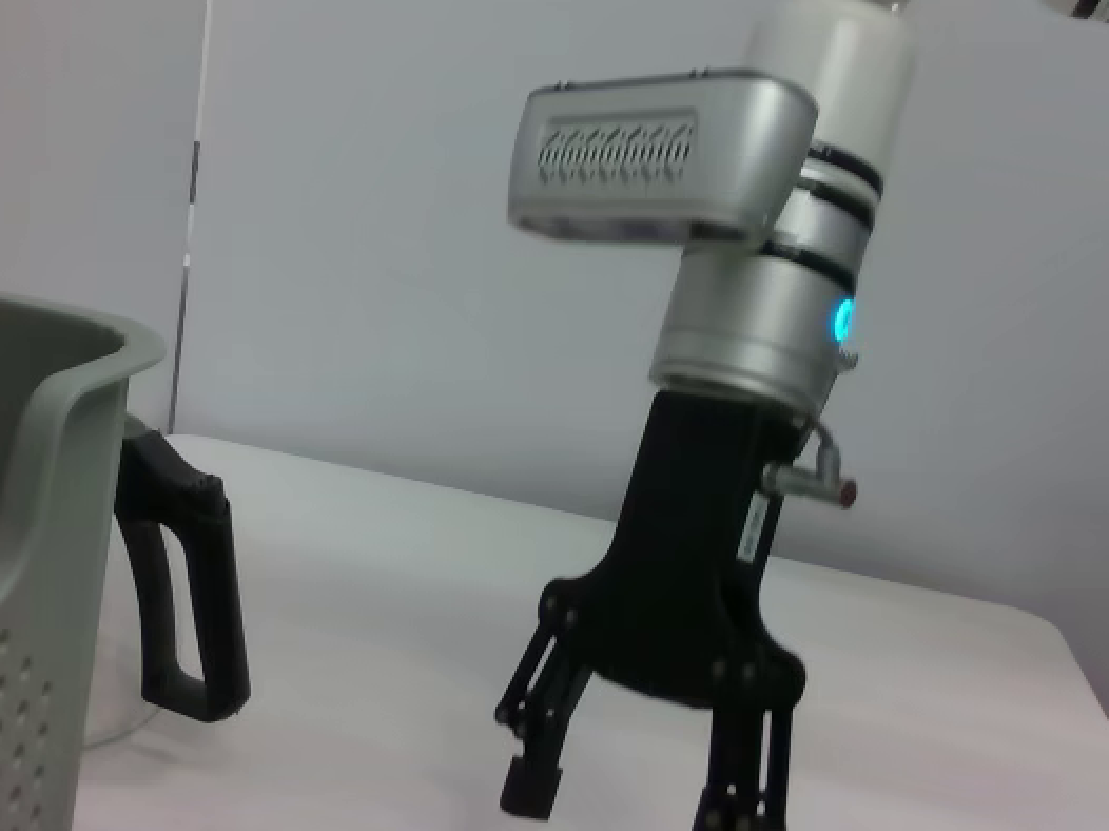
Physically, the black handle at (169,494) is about 10.9 cm in length.
